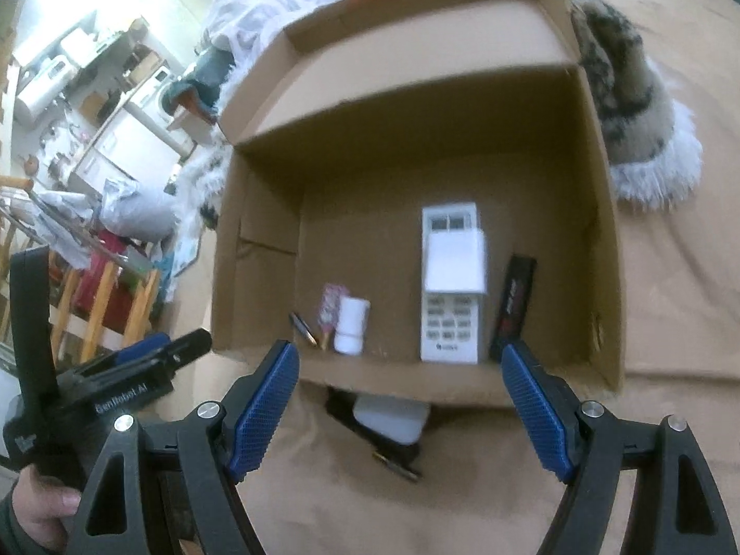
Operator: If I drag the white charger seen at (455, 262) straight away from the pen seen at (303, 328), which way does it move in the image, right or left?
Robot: right
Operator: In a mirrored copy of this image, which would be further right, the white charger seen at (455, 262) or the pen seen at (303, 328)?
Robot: the pen
